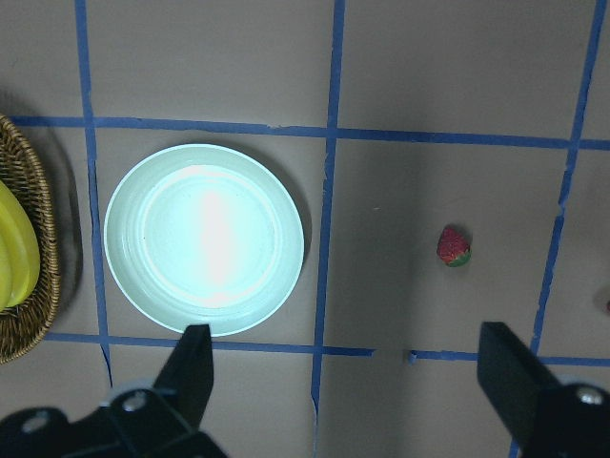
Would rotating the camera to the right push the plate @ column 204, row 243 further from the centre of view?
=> Yes
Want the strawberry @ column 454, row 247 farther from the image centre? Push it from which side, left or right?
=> Left
